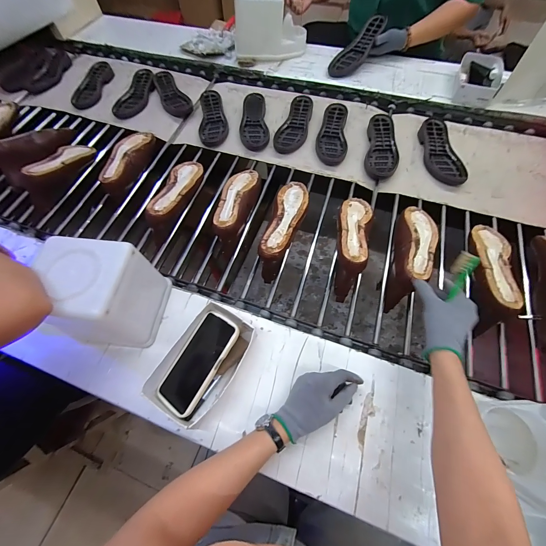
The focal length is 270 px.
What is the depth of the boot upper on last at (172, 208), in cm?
69.5
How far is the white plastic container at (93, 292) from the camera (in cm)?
47.4
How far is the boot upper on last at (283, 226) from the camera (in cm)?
66.5
